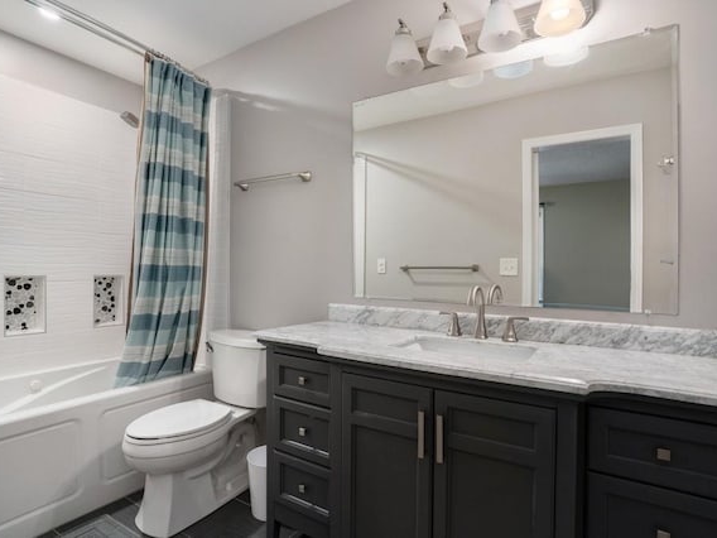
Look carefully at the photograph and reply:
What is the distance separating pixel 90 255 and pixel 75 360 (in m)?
0.69

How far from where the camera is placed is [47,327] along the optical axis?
2.40m

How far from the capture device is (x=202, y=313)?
2421 millimetres

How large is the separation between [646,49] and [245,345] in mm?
2082

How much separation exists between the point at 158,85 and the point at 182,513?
2.22 meters

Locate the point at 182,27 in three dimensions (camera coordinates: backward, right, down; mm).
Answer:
(-2242, -1018, -1401)

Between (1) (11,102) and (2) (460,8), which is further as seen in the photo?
(1) (11,102)

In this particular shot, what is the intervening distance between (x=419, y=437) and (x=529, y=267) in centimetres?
80

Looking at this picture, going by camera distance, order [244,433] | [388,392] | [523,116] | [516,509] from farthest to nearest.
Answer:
[244,433] → [523,116] → [388,392] → [516,509]

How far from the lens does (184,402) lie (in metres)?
2.16

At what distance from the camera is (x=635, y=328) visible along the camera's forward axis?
4.29 feet

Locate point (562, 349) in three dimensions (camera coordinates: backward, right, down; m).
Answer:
(-1.34, 0.72, 0.28)

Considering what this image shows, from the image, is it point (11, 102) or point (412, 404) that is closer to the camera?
point (412, 404)

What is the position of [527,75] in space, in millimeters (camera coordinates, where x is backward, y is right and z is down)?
(-1508, 674, -772)

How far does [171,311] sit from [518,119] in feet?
6.72

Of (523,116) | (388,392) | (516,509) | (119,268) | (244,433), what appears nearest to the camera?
(516,509)

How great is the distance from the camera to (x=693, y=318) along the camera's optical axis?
49.1 inches

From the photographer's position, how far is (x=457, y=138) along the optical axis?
1686 mm

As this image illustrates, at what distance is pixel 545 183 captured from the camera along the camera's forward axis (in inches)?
58.7

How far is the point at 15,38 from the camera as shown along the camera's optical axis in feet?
7.55

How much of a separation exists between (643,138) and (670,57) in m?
0.28

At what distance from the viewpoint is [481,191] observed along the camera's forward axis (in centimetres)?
162

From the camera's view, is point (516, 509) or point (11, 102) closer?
point (516, 509)
